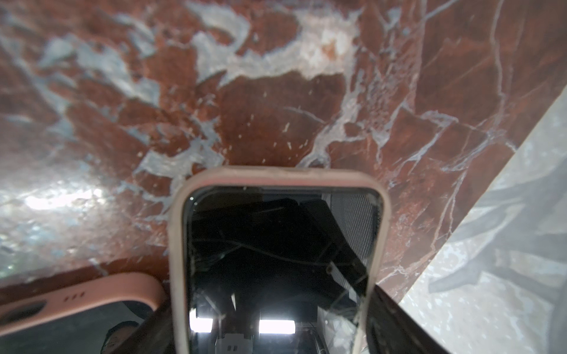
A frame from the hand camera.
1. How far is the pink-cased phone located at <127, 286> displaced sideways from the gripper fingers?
56 millimeters to the left to line up with the pink-cased phone located at <127, 286>.
